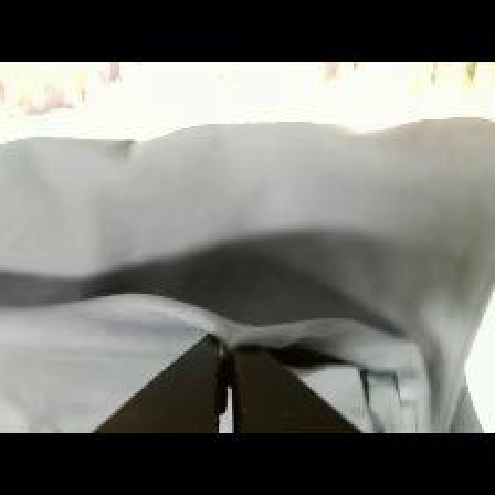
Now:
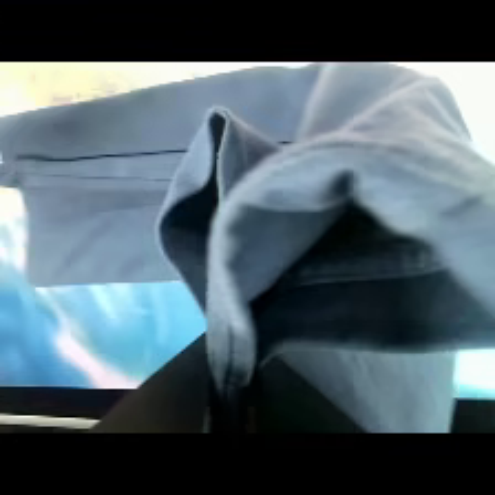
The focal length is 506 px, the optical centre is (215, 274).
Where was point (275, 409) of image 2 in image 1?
on the gripper
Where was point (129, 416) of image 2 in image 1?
on the gripper
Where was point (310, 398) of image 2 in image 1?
on the gripper
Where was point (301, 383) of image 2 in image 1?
on the gripper
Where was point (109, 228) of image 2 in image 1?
out of view
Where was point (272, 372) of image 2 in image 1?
on the gripper
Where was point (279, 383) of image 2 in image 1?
on the gripper
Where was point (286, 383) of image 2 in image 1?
on the gripper
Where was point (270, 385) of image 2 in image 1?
on the gripper
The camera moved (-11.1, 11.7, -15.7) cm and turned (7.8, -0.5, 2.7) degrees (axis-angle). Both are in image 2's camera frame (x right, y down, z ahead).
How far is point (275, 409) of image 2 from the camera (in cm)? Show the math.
Same point in image 1: it moves with the camera, so can't triangulate
Depth: about 13.0 cm
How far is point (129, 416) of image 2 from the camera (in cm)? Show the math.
Same point in image 1: it moves with the camera, so can't triangulate
Depth: about 12.8 cm
